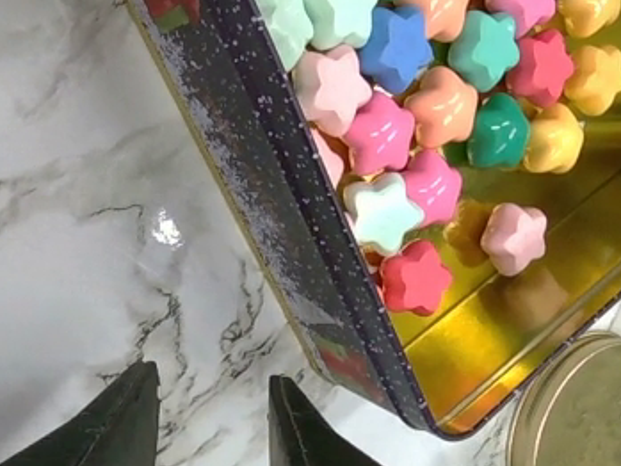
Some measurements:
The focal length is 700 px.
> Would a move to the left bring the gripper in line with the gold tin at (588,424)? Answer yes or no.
no
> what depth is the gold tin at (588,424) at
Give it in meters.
0.279 metres.
